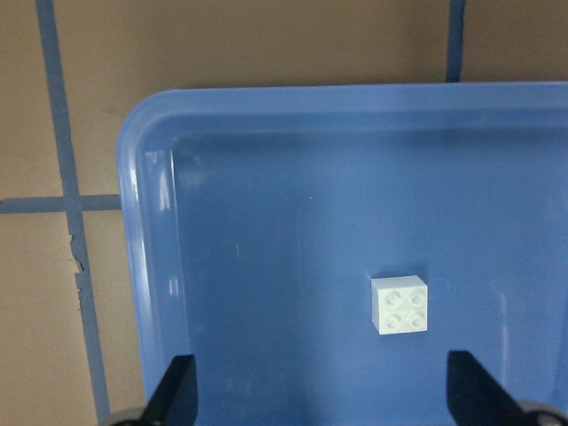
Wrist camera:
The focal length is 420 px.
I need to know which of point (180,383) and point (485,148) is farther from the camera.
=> Point (485,148).
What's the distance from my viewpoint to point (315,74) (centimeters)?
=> 25.6 centimetres.
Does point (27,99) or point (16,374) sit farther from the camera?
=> Point (16,374).
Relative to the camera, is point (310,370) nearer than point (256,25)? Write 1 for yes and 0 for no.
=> 0
